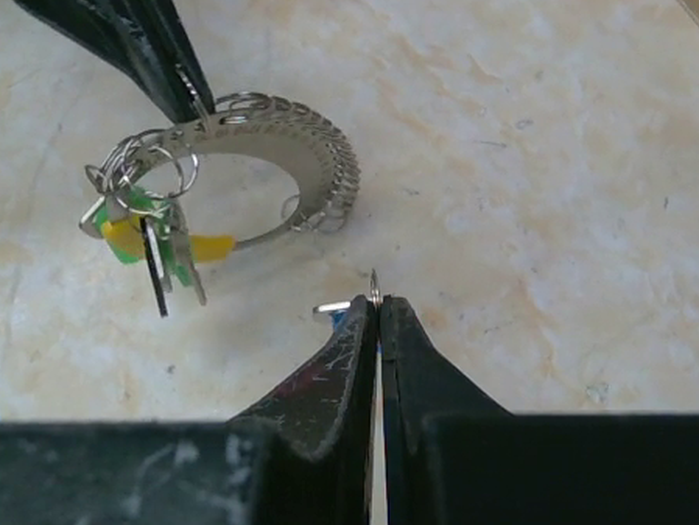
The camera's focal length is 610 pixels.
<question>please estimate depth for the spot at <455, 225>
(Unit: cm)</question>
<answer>roughly 32.0 centimetres</answer>
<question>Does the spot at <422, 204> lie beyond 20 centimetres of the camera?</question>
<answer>yes</answer>
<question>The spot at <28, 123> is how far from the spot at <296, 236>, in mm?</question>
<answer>roughly 161 millimetres</answer>
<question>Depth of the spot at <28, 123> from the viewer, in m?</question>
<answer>roughly 0.340 metres</answer>
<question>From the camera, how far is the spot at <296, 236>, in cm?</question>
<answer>roughly 31.6 centimetres</answer>
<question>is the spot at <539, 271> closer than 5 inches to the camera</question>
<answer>no</answer>
